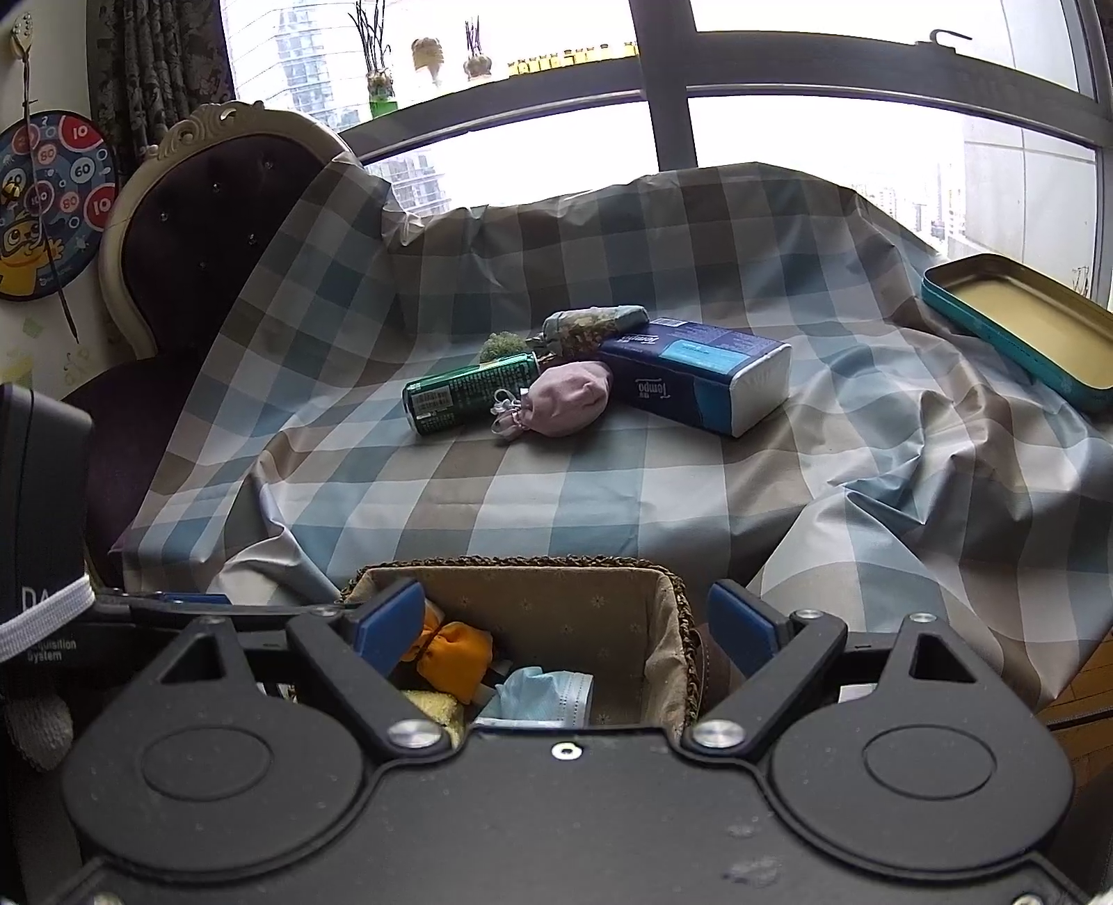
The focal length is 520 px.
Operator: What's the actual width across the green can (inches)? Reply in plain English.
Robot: Edge to edge, the green can spans 2 in.
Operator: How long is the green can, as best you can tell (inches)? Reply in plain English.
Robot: The estimate for the length of the green can is 6 in.
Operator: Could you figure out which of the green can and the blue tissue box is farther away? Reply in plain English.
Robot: For the green can versus the blue tissue box, the deeper object is the green can.
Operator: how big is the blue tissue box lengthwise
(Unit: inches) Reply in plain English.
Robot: The true length of the blue tissue box, not its pixel size, is 7 in.
